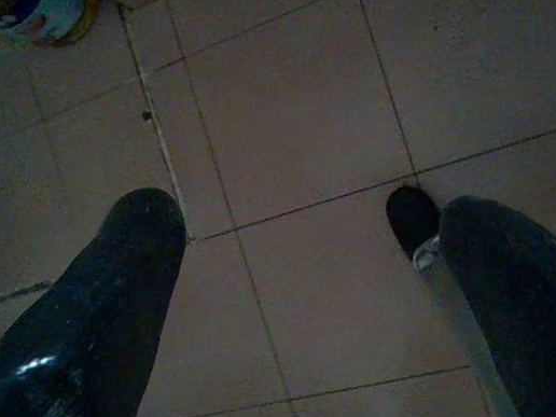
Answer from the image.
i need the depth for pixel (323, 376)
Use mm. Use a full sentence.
The range from the camera to pixel (323, 376) is 699 mm.
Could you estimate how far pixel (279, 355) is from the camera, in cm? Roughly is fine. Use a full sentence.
In this image, the depth of pixel (279, 355) is roughly 72 cm.
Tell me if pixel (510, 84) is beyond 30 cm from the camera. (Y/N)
Y.
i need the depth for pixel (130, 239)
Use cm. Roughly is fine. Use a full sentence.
The distance from the camera to pixel (130, 239) is 7 cm.
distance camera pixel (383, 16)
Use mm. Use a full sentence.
The distance from the camera to pixel (383, 16) is 625 mm.
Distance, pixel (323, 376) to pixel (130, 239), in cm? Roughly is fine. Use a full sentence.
The segment joining pixel (323, 376) and pixel (130, 239) has a length of 68 cm.
